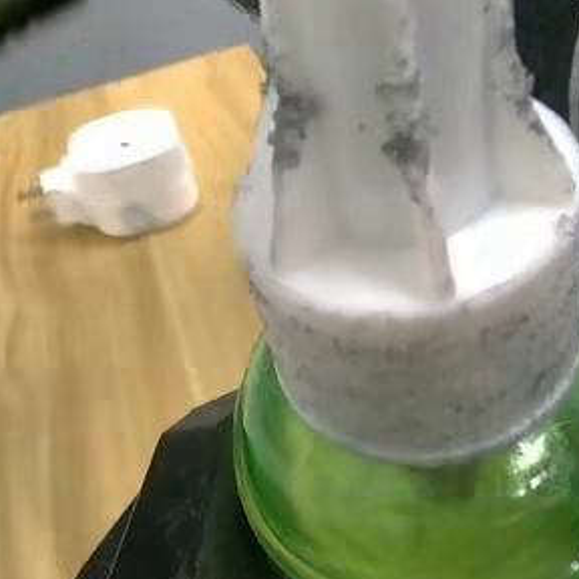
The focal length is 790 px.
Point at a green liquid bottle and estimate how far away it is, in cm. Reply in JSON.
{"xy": [443, 519], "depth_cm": 6.4}
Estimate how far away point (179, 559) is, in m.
0.06
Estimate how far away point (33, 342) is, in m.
0.38
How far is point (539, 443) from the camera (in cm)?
6.4
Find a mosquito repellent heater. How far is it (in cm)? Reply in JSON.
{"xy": [123, 173], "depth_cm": 39.0}
